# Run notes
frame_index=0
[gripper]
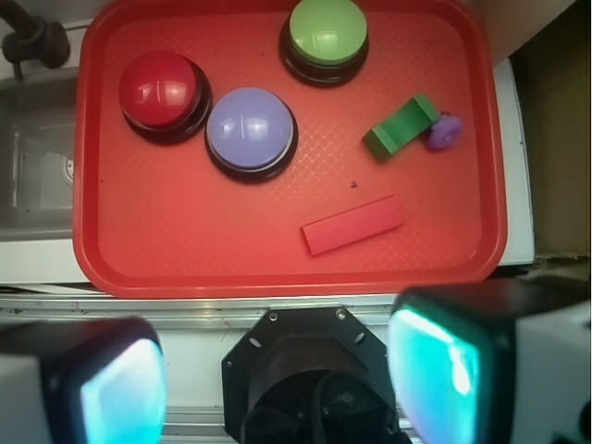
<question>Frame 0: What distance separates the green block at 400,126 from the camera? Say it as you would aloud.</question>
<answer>two hundred seventy-five millimetres</answer>
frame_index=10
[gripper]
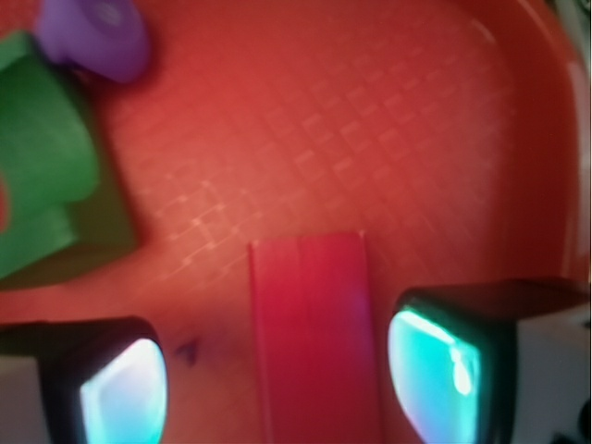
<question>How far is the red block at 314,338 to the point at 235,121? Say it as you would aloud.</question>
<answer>sixty-seven millimetres</answer>
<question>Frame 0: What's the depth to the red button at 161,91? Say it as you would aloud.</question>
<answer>two hundred sixty-four millimetres</answer>
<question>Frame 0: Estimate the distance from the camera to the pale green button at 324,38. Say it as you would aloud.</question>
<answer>two hundred sixty-seven millimetres</answer>
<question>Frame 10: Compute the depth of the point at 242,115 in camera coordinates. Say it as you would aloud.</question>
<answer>ninety-three millimetres</answer>
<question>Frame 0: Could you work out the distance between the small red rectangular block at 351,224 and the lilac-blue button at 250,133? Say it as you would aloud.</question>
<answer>one hundred twenty-two millimetres</answer>
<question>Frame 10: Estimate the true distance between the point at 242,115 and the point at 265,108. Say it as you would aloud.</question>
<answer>eight millimetres</answer>
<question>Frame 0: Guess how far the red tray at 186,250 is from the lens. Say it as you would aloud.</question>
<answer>two hundred eighty-eight millimetres</answer>
